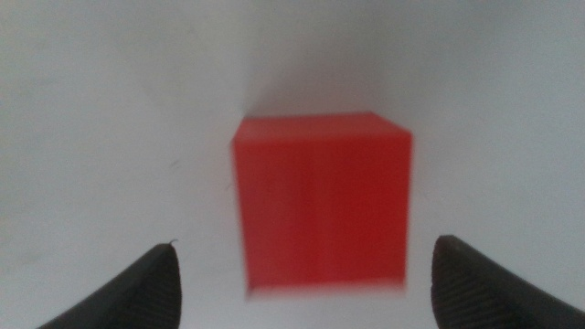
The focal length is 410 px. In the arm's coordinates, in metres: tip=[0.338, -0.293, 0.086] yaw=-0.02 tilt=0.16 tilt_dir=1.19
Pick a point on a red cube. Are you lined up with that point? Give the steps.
Red cube: at (319, 206)
Going straight down, the gripper lands at: (303, 235)
Gap right in the picture ~ 0.006 m
Gap up in the picture ~ 0.010 m
Picture right, in the arm's axes = (cos(yaw), sin(yaw)) = (cos(-0.02), sin(-0.02)) = (1.000, -0.020)
Picture up, in the arm's axes = (-sin(yaw), cos(yaw)) = (0.020, 1.000)
Move = gap right * picture right + gap up * picture up = 0.006 * (1.000, -0.020) + 0.010 * (0.020, 1.000) = (0.006, 0.010) m
Goal = tip + move = (0.338, -0.293) + (0.006, 0.010) = (0.344, -0.283) m
Length of the move = sqrt(0.006**2 + 0.010**2) = 0.012 m
Lined up (within 0.02 m)? 0.012 < 0.02, so yes
